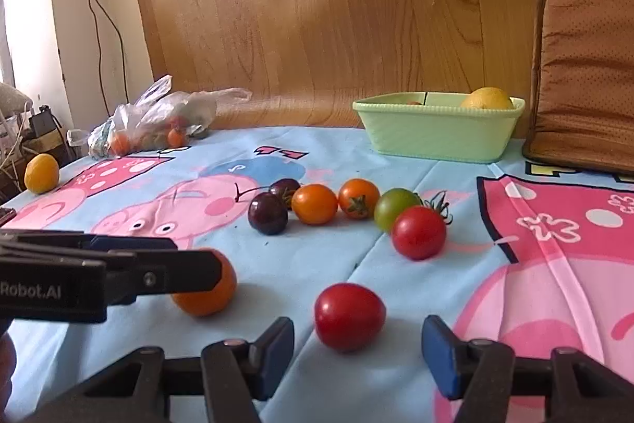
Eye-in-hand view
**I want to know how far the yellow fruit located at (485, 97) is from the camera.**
Approx. 399 mm.

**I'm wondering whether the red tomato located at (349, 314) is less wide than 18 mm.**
No.

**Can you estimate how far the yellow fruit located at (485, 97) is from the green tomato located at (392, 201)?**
Approx. 243 mm.

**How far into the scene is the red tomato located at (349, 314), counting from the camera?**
Approx. 152 mm.

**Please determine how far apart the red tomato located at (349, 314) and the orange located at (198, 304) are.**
Approx. 82 mm.

